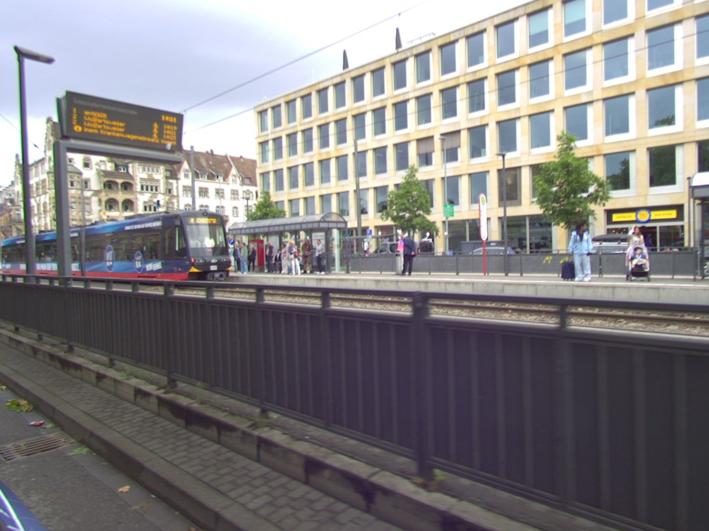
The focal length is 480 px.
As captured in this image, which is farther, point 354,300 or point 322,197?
point 322,197

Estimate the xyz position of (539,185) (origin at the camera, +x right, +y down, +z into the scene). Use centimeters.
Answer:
(1153, -483, 2914)

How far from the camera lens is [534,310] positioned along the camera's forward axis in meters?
10.6

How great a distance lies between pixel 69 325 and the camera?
20.6 ft

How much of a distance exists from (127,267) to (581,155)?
1011 inches

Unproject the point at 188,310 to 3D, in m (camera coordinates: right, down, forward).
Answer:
(-3.40, 0.90, 10.17)

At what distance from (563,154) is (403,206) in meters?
11.5

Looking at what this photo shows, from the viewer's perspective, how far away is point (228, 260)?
22.0 metres

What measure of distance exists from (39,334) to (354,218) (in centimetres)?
4261

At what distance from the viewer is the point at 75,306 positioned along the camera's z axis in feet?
20.1

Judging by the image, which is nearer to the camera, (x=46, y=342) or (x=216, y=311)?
(x=46, y=342)

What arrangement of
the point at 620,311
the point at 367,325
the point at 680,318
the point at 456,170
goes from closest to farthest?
the point at 367,325 → the point at 680,318 → the point at 620,311 → the point at 456,170

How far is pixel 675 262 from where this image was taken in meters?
14.2

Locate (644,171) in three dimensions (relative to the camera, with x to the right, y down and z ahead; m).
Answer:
(18.90, -6.00, 30.11)

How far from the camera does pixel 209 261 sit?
69.3ft

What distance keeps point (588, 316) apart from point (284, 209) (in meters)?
49.8

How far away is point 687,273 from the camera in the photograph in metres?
13.9

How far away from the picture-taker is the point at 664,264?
1436 cm

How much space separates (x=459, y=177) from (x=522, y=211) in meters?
6.64

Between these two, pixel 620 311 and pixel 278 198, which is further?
pixel 278 198

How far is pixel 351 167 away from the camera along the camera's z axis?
49.1 metres

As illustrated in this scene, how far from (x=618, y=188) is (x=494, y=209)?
9.51 m

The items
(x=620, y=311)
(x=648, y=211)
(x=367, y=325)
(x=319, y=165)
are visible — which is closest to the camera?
(x=367, y=325)
